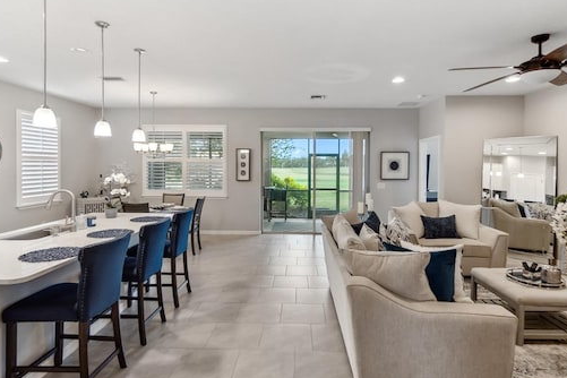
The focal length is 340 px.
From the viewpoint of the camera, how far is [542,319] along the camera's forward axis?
10.3 ft

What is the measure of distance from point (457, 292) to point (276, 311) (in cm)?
176

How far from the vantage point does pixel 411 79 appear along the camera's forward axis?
4820 millimetres

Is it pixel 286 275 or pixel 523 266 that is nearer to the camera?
pixel 523 266

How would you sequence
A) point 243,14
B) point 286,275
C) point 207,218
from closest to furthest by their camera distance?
1. point 243,14
2. point 286,275
3. point 207,218

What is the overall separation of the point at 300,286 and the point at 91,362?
224 cm

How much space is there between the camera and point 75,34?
10.9 feet

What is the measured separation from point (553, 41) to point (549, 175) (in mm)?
2590

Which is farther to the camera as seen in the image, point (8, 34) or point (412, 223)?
point (412, 223)

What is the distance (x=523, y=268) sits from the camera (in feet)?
10.4

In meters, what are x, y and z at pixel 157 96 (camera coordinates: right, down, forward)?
(-2.27, -1.67, 6.20)

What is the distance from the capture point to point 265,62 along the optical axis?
4.13 meters

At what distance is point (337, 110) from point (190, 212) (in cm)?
456

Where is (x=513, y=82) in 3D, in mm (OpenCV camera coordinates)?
(3332, -1550, 4812)

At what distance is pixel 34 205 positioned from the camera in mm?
5796

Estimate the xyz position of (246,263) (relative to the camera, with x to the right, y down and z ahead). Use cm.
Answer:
(-55, 111, 517)

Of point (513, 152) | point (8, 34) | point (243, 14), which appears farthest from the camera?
point (513, 152)

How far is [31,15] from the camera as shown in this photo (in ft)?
9.57

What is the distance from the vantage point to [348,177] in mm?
7372

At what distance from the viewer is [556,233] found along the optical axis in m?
4.46

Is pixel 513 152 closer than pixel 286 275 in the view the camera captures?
No

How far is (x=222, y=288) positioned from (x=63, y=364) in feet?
5.80

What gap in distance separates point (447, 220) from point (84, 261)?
4.26m
